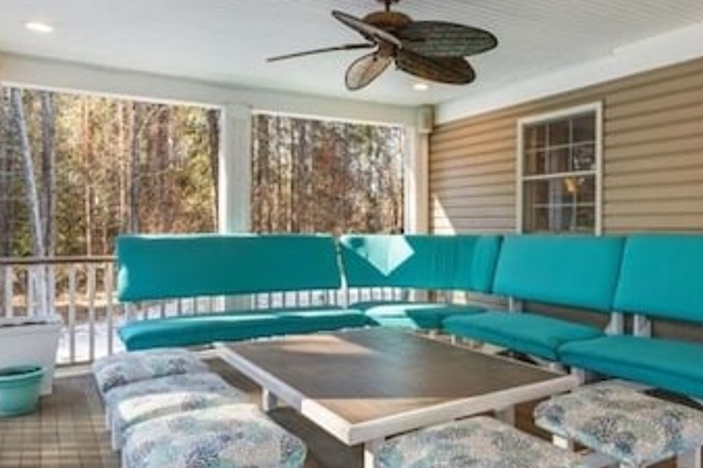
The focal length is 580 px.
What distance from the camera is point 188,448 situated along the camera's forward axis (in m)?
2.14

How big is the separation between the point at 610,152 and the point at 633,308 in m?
1.37

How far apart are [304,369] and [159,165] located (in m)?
7.75

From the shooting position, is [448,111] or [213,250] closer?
[213,250]

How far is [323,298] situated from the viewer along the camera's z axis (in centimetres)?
642

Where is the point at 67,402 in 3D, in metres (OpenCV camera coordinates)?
(-1.97, 1.19, 4.38)

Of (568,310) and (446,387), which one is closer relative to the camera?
(446,387)

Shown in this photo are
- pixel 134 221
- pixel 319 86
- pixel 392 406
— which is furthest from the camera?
pixel 134 221

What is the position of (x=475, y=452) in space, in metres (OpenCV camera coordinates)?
(0.44, 0.76, 2.01)

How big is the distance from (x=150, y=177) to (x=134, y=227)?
2.83 ft

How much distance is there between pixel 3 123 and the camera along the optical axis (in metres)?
9.29

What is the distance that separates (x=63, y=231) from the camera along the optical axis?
9.63 m

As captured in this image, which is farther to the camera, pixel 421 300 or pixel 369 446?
pixel 421 300

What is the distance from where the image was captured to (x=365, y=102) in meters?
6.50

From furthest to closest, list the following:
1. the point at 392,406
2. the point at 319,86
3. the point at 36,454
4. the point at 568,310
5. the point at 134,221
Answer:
the point at 134,221, the point at 319,86, the point at 568,310, the point at 36,454, the point at 392,406

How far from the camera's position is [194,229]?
10432 mm

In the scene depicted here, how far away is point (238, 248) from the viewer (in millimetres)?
5353

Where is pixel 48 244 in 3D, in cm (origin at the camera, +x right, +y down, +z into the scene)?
(-455, 15, 954)

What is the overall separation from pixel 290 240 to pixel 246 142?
1086 mm

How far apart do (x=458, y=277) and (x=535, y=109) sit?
1.79 metres

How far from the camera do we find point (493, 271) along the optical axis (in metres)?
5.31

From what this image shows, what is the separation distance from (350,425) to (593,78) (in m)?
3.84

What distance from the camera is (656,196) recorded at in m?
4.19
